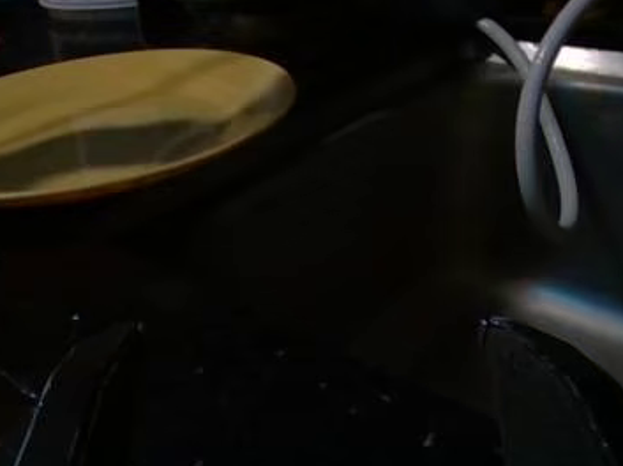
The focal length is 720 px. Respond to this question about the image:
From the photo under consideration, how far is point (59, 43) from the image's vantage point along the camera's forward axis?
637 mm

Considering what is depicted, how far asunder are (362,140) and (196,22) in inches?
5.65

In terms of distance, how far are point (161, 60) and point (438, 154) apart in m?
0.217

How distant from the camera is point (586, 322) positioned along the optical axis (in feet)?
1.711

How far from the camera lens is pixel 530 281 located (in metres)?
0.545

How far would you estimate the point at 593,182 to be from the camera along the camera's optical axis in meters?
0.488

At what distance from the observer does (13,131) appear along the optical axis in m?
0.398

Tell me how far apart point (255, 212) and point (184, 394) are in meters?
0.224

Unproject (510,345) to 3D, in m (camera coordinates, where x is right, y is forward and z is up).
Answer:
(0.028, 0.103, -0.016)

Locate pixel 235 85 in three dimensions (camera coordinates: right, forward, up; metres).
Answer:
(-0.044, 0.406, 0.085)

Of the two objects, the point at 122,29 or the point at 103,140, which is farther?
the point at 122,29

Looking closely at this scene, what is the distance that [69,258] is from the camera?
26.0 centimetres

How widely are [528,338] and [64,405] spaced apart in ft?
0.202

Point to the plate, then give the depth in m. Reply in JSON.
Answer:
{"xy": [83, 124], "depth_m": 0.405}

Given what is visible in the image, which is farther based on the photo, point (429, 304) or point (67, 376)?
point (429, 304)

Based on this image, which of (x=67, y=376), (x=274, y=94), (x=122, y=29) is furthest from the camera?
(x=122, y=29)

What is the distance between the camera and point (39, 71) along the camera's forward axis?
1.444 feet

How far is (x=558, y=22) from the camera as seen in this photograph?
0.394 metres
